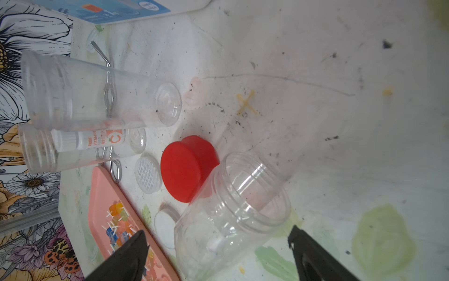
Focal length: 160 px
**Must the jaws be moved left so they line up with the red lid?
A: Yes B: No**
A

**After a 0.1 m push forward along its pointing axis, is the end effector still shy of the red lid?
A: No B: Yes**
A

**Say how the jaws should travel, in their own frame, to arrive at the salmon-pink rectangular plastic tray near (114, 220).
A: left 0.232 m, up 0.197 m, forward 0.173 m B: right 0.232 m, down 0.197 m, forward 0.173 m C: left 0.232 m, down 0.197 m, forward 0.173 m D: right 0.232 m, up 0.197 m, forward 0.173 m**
C

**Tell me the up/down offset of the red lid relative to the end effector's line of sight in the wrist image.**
up 0.006 m

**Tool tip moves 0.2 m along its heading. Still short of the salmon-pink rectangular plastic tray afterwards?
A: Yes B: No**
B

